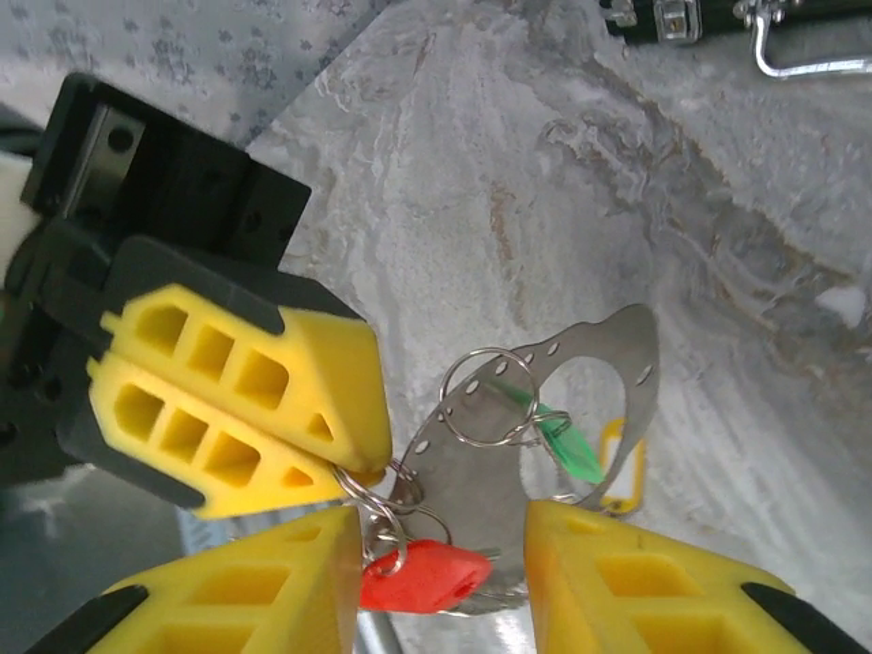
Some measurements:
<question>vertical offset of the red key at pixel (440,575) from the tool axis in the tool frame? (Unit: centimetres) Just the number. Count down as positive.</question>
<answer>3.0</answer>
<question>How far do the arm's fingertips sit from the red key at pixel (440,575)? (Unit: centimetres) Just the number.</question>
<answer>3.4</answer>
